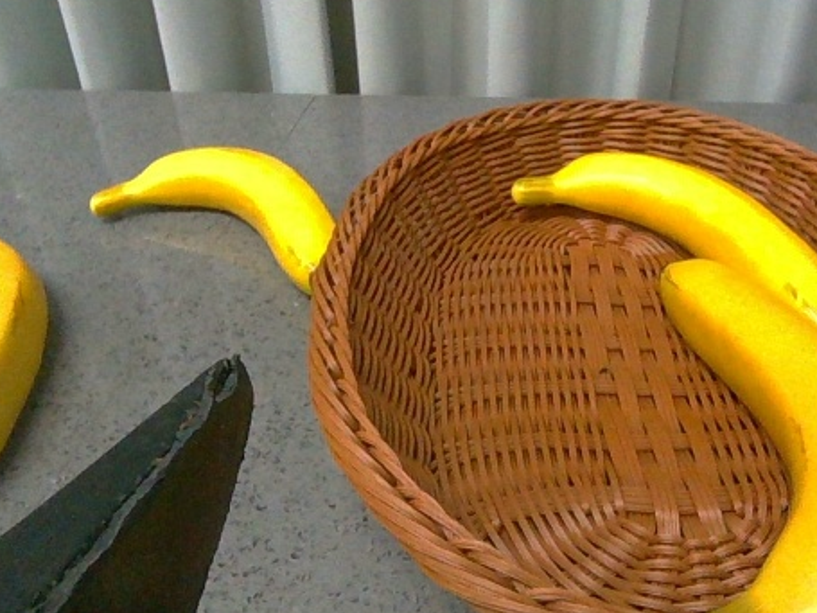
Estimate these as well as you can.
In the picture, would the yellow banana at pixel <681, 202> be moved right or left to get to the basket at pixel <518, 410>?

left

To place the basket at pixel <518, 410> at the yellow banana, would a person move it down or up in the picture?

up

